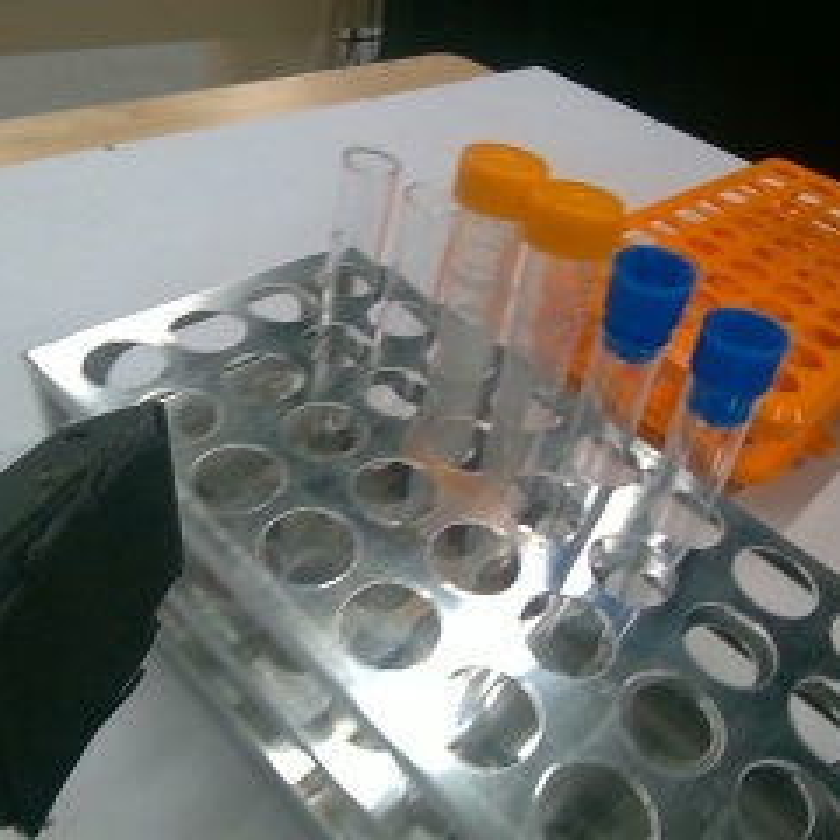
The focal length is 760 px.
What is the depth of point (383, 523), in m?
0.154
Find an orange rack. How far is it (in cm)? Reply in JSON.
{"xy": [810, 253], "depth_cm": 35.1}
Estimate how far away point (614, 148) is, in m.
0.542
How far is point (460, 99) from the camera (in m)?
0.572
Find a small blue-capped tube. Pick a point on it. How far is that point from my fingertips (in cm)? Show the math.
Where the fingertips would meet: pixel (527, 463), depth ≈ 11.2 cm
Small blue-capped tube: pixel (652, 285), depth ≈ 14.3 cm
Forward = object depth − fingertip depth = 14.3 − 11.2 = 3.1 cm
Right of the fingertips ≈ 2.7 cm
Down from the fingertips ≈ -3.2 cm
Straight-line distance = √(forward² + right² + down²) = √(3.1² + 2.7² + (-3.2)²) = 5.2 cm
